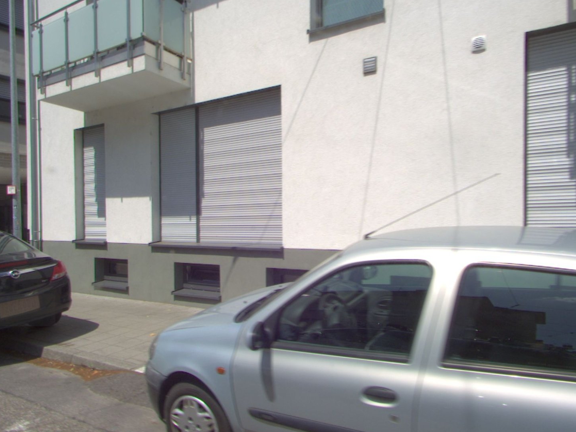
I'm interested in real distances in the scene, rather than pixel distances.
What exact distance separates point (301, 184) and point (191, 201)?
2.43m

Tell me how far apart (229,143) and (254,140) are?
50cm

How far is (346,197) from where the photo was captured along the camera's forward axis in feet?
17.9

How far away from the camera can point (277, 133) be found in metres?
6.22

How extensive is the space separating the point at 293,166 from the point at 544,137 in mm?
3154

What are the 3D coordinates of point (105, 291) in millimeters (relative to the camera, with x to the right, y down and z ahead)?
(-3771, 1501, 8109)

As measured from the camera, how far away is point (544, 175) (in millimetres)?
4430

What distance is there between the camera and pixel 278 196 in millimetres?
6205

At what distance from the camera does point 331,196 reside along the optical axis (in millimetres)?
5545

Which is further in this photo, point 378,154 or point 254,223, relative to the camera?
point 254,223

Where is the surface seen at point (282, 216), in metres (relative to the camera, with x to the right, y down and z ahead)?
(-0.08, 0.00, 6.15)

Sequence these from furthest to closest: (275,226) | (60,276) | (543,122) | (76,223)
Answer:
(76,223)
(275,226)
(60,276)
(543,122)

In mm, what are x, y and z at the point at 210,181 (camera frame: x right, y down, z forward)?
(-1363, -592, 6946)

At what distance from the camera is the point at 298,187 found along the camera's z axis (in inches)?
229

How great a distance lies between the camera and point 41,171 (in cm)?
942

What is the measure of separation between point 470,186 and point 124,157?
633 centimetres

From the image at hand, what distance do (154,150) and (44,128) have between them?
3.76 meters

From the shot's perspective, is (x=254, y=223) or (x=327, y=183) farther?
(x=254, y=223)

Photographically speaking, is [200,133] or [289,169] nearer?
[289,169]

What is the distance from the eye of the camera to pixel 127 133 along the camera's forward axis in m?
7.81

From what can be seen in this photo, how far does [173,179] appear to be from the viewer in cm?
742

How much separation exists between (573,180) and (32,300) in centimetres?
640

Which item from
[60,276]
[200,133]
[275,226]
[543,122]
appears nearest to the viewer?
[543,122]
